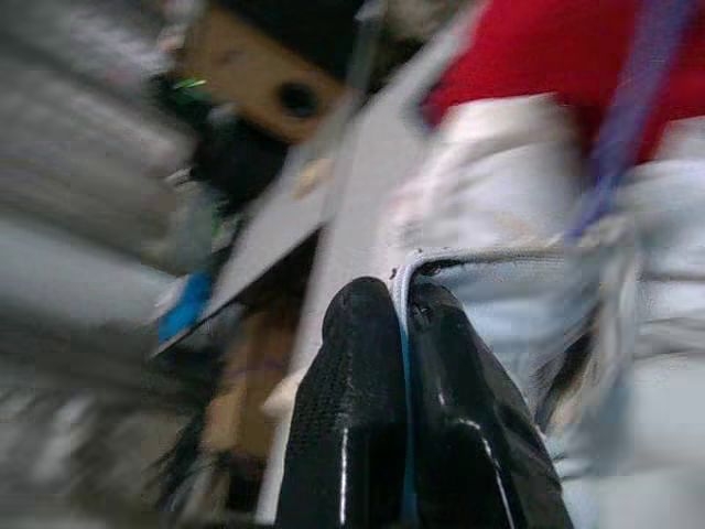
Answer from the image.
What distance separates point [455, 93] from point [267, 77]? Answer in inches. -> It comes to 25.9 in.
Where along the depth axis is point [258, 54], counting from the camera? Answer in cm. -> That's 86.2 cm.
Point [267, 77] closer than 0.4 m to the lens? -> no
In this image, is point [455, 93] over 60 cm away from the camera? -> no
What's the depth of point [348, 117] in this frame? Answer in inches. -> 33.1 in from the camera.
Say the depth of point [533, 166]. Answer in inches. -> Approximately 10.0 in.
